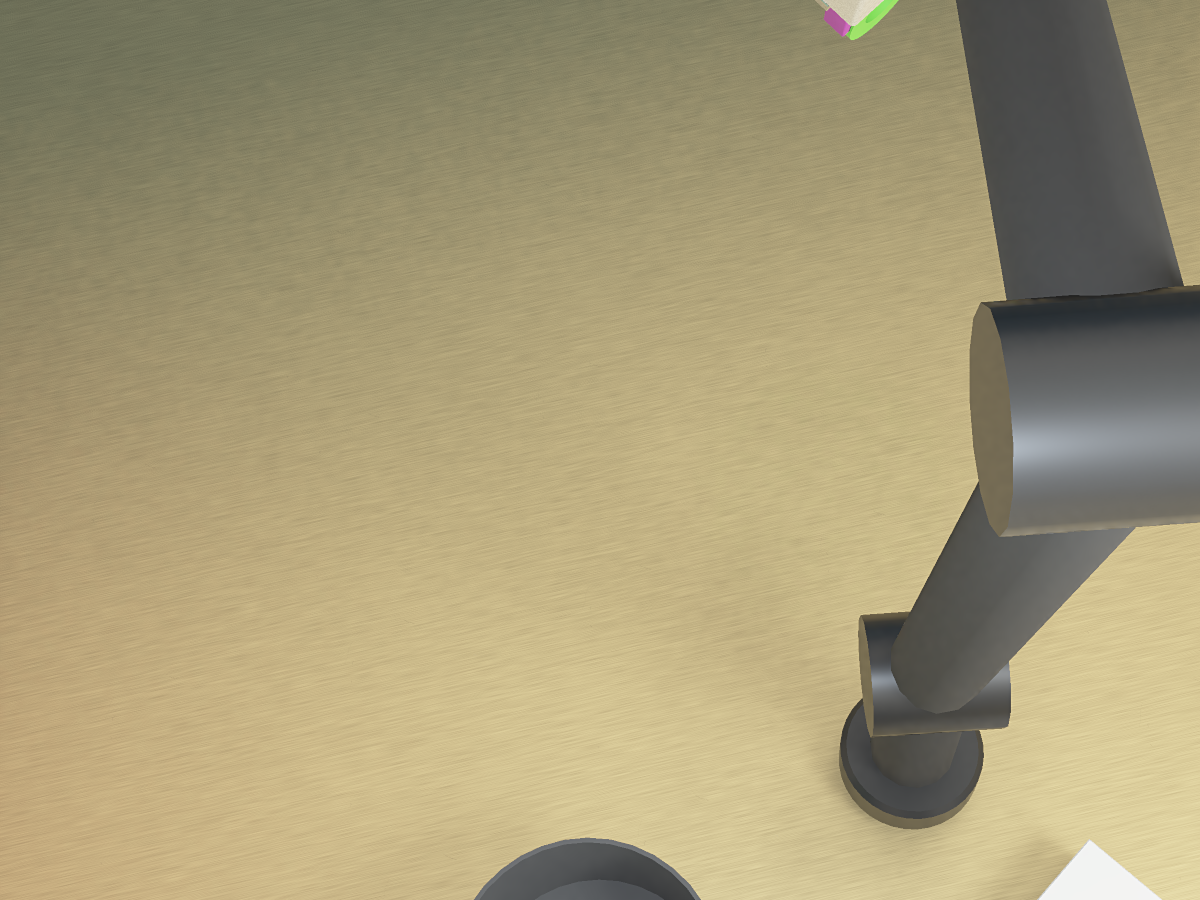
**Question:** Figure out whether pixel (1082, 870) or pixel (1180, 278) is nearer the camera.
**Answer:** Looks like pixel (1180, 278).

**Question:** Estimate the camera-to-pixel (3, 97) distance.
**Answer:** 1528 millimeters or so.

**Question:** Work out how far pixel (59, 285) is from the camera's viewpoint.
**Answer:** I'd estimate 1430 millimeters.

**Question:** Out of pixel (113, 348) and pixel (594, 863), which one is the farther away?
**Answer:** Pixel (113, 348) is farther.

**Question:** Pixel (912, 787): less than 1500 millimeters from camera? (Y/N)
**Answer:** Y

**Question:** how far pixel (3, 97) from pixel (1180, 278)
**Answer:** Somewhere around 1242 millimeters.

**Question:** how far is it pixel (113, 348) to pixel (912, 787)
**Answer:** Looks like 725 millimeters.

